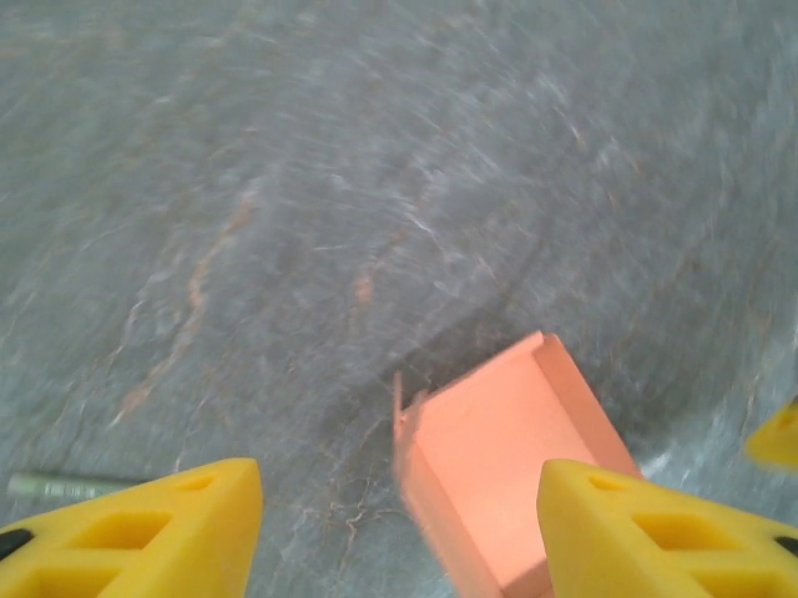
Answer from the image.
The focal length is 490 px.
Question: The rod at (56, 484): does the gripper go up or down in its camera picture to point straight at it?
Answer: down

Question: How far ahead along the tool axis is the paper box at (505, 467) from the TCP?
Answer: 17cm

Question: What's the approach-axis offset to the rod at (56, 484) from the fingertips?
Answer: 15cm

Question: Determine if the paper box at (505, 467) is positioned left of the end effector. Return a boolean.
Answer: false

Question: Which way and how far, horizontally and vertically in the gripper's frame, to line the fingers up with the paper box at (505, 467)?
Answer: 7cm to the right, then 17cm down

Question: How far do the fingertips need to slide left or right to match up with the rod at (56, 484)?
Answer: 22cm to the left

